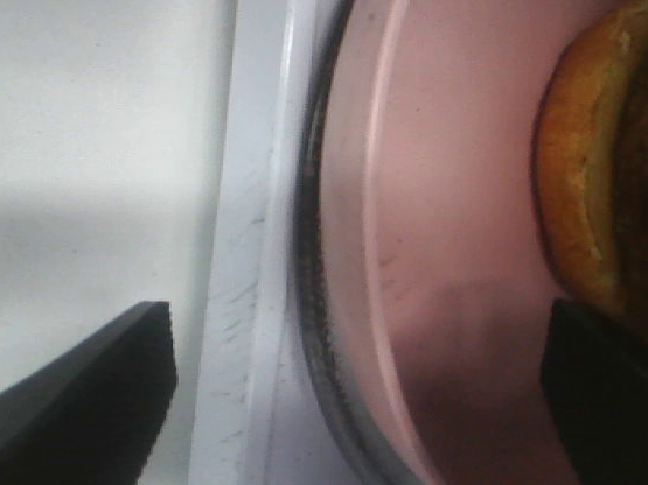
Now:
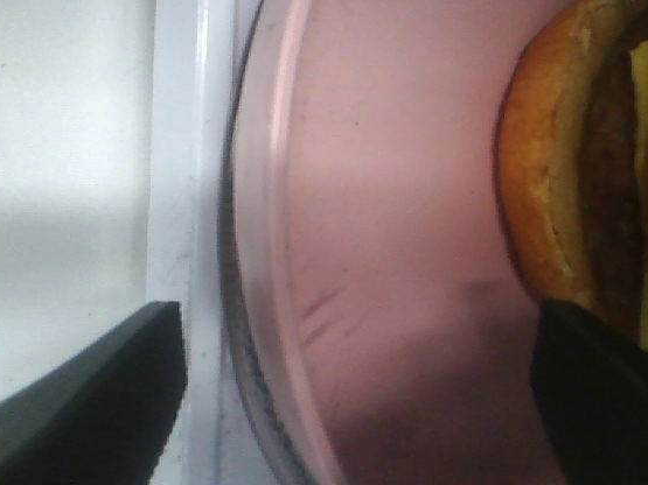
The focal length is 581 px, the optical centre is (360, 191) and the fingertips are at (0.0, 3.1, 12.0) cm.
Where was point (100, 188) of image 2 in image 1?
[175, 178]
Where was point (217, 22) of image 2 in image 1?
[302, 14]
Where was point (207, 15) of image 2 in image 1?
[295, 8]
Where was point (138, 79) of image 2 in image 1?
[210, 69]
